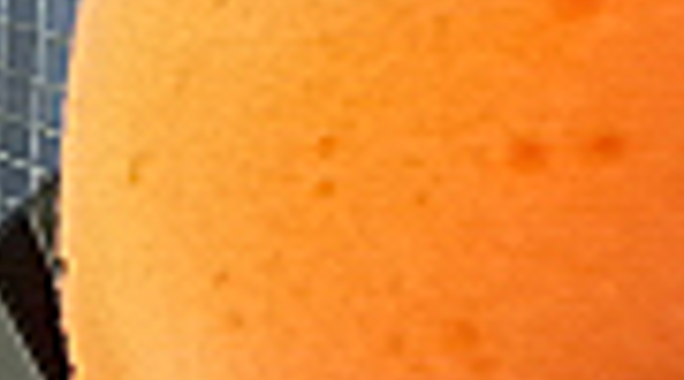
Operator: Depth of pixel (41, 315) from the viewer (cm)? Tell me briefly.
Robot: It's roughly 40.1 cm from the lens.
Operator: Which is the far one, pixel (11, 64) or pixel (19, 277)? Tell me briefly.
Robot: Pixel (11, 64) is farther.
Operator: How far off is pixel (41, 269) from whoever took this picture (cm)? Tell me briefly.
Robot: It's about 41.6 cm away.
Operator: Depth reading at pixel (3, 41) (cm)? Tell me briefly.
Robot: 66.4 cm.
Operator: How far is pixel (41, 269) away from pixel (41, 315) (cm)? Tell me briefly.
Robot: They're about 3.2 cm apart.
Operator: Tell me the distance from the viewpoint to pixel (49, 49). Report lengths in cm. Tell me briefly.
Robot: Roughly 64.8 cm.
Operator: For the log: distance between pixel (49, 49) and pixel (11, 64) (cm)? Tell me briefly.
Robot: That's roughly 5.9 cm.
